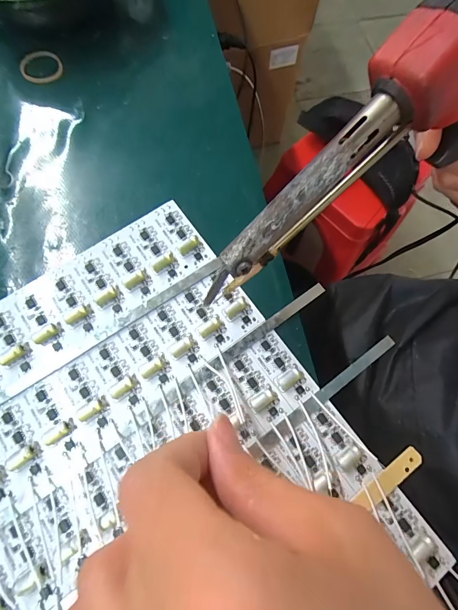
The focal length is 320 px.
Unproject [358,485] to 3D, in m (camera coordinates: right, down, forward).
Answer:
(0.062, 0.086, 0.153)

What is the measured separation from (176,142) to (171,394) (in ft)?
0.536

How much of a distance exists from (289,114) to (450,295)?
45.03 inches

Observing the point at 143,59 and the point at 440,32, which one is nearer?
the point at 440,32

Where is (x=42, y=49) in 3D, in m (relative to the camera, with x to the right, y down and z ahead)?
(-0.138, -0.189, 0.236)

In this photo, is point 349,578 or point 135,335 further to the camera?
point 135,335

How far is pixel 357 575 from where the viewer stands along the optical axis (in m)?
0.067

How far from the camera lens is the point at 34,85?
230 mm

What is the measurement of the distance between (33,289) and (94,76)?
0.171m

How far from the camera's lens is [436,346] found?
0.935 ft

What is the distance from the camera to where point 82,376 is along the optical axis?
165 mm

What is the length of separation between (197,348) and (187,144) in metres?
0.138

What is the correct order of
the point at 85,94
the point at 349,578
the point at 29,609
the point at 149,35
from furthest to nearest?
the point at 149,35 → the point at 85,94 → the point at 29,609 → the point at 349,578

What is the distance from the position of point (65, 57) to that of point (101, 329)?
0.703 feet

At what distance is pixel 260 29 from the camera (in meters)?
0.868

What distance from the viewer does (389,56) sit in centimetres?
10.8

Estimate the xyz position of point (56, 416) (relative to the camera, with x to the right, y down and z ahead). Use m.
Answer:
(-0.086, 0.055, 0.159)

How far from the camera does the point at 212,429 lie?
0.372 ft

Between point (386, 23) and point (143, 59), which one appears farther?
point (386, 23)

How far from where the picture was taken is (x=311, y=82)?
1167 mm

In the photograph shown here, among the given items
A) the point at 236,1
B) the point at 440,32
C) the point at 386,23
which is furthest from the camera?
the point at 386,23

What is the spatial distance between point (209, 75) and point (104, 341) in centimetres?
20.1

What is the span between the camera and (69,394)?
0.162 meters
